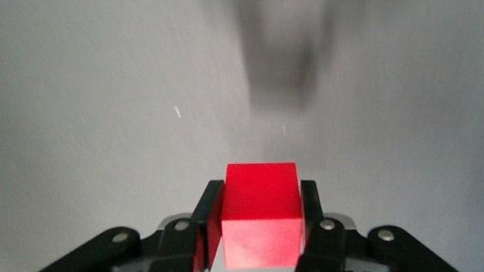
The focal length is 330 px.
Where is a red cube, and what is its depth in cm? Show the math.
Position in the image: (262, 217)
Opposite edges: (261, 163), (263, 266)
Size in the image = √((263 - 261)² + (266 - 163)²) = 103 px
Real size ≈ 4.5 cm
Depth = focal length · real size / size in the image = 330 · 4.5 / 103 = 14.4 cm
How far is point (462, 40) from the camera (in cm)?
18.2
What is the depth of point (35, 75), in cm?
18.8
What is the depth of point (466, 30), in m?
0.179
